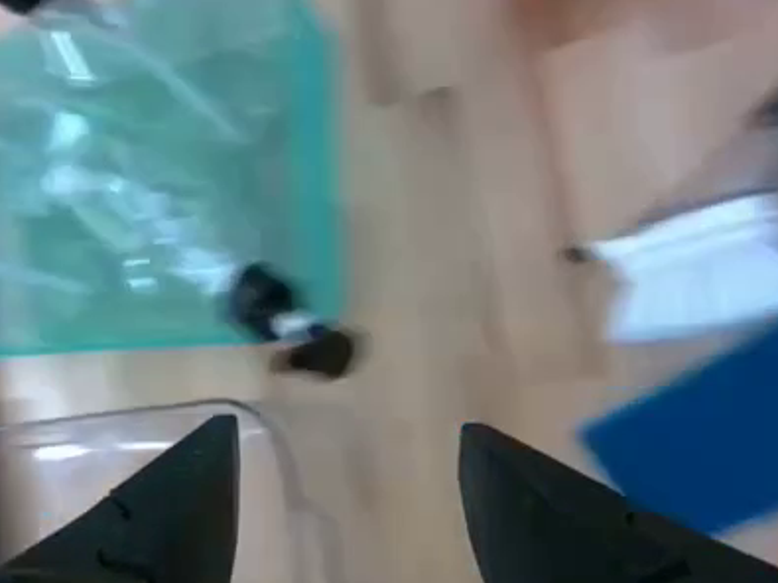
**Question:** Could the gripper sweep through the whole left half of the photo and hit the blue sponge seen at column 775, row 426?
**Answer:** no

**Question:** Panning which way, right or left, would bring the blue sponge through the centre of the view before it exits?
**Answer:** right

